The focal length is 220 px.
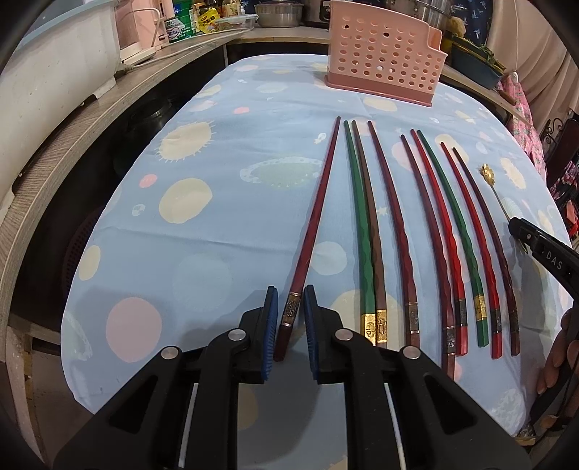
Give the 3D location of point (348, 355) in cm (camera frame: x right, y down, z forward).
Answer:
(2.0, 4.0, 6.5)

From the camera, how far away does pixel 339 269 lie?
13.6 cm

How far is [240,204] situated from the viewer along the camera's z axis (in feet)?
0.53

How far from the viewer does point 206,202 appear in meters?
0.16

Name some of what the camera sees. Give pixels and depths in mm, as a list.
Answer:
- dark red chopstick (315, 224): 153 mm

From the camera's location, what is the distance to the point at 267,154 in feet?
0.63

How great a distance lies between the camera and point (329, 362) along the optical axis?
6.4 centimetres

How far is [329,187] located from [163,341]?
16.2 cm

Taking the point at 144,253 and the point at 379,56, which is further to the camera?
the point at 379,56

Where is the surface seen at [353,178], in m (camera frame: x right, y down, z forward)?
(0.052, -0.047, 0.176)

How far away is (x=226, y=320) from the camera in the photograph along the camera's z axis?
0.12 metres

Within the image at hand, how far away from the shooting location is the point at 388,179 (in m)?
0.17

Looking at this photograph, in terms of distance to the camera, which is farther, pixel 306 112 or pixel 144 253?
pixel 306 112

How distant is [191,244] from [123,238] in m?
0.07

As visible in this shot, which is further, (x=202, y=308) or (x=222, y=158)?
(x=222, y=158)

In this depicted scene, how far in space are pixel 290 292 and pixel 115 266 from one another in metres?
0.14

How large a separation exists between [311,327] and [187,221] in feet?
0.40

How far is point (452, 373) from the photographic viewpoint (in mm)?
93
